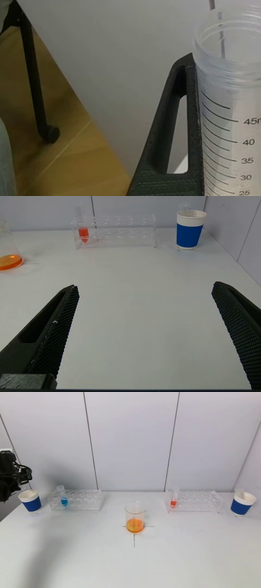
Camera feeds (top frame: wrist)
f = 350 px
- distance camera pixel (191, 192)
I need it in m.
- ~0.075 meters
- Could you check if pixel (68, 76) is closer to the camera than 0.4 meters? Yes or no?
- no
